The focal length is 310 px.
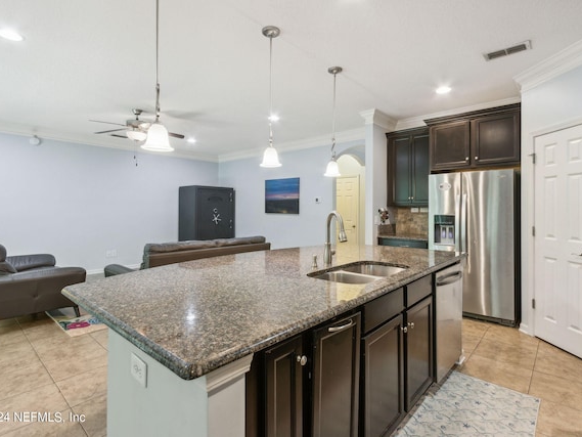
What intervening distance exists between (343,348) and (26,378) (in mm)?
2603

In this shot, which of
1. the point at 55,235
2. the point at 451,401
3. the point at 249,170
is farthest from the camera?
the point at 249,170

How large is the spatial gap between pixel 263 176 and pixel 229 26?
15.0ft

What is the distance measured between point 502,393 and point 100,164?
271 inches

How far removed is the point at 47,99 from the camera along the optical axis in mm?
3969

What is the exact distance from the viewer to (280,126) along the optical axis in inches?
199

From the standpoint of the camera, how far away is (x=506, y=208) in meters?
3.30

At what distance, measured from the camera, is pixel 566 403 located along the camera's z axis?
202cm

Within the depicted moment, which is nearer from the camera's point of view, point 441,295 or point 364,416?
point 364,416

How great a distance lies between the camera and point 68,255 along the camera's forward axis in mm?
5689

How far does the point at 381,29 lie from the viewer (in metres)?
2.30

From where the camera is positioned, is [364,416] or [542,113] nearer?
[364,416]

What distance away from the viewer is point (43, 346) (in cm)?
296

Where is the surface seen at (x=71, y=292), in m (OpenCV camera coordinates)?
(-1.00, 0.34, 1.44)

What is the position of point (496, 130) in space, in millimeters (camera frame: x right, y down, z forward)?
(2403, -1029, 3533)

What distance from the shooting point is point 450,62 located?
281cm

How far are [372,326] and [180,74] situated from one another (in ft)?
9.83

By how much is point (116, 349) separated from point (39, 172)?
5.50m

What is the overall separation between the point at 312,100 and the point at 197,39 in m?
1.70

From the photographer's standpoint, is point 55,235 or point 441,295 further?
point 55,235

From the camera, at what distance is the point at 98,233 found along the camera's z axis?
6.04 m

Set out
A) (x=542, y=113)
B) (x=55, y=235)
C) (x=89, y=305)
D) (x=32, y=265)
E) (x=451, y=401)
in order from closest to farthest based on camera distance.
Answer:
(x=89, y=305) → (x=451, y=401) → (x=542, y=113) → (x=32, y=265) → (x=55, y=235)

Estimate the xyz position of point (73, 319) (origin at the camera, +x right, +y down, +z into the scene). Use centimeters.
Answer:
(-251, 117, 363)
